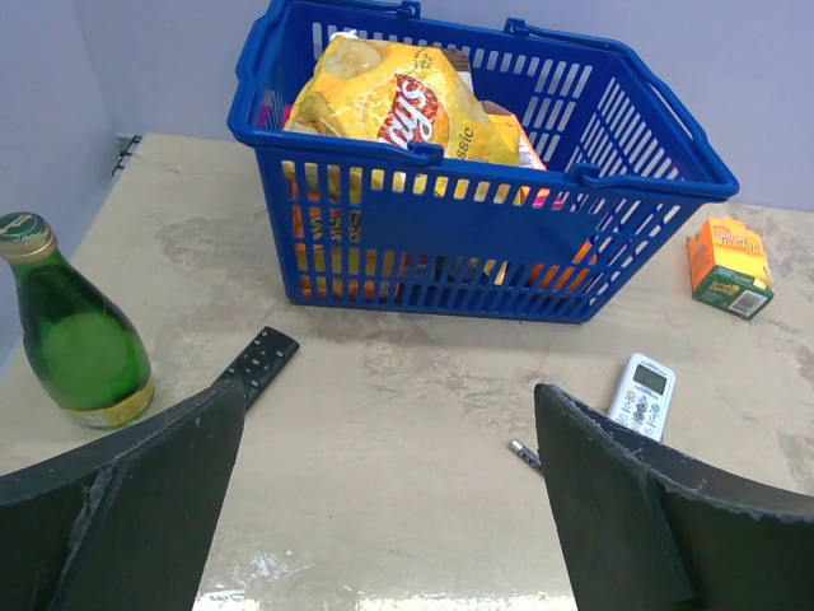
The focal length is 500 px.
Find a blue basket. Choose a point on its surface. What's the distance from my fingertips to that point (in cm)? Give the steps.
Where the fingertips would meet: at (387, 391), depth ≈ 14.8 cm
Blue basket: at (631, 159), depth ≈ 51.6 cm
Ahead = object depth − fingertip depth = 51.6 − 14.8 = 36.8 cm
Right of the fingertips ≈ 23.5 cm
Down from the fingertips ≈ -18.1 cm
Distance = √(ahead² + right² + down²) = √(36.8² + 23.5² + (-18.1)²) = 47.3 cm
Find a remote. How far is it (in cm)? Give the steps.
Position in the image: (272, 349)
Opposite edges: (243, 350), (274, 378)
Size in pixels = √((274 − 243)² + (378 − 350)²) = 42 px
True size ≈ 3.8 cm
Distance = focal length × true size / size in pixels = 500 × 3.8 / 42 = 45.2 cm
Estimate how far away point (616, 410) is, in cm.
45.5
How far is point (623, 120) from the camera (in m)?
0.530
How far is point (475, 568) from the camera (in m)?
0.367
